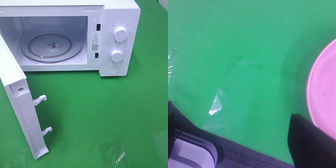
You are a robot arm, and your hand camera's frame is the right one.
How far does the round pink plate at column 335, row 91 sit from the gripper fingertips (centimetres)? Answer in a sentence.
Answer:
Distance from the claw tips to the round pink plate at column 335, row 91 is estimated at 21.9 cm.
